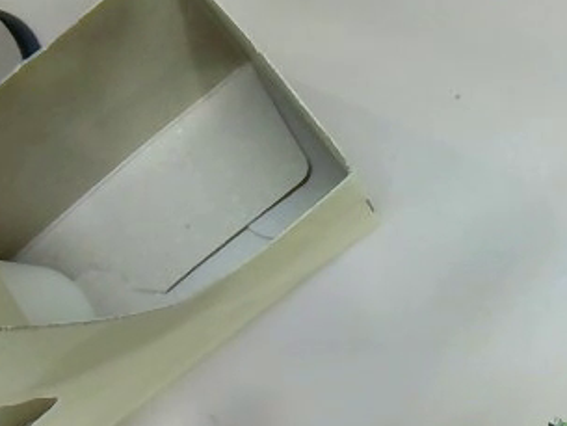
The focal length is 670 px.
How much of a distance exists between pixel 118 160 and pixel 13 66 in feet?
0.26

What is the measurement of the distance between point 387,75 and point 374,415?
12.8 cm

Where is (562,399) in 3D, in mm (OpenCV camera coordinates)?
(99, 65, 219)

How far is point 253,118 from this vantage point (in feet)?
0.86

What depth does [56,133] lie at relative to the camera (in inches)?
8.85

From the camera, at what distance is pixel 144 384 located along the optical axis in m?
0.23

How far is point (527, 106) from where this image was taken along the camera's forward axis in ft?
0.79

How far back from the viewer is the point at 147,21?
0.661 feet

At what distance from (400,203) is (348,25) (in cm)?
7.5

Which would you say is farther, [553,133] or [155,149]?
[155,149]

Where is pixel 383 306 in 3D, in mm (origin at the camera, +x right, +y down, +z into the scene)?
(36, 33, 240)

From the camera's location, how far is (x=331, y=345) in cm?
24.2

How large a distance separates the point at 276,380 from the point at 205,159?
90 millimetres

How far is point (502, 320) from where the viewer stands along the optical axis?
0.23 meters

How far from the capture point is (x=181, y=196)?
26.5 cm

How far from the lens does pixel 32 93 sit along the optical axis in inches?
7.81

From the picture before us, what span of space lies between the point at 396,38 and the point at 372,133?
0.04 meters

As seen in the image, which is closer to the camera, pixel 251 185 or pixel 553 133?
pixel 553 133

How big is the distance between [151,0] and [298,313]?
12.2 centimetres

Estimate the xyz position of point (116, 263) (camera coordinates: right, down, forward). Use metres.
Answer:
(-0.068, 0.019, 0.267)
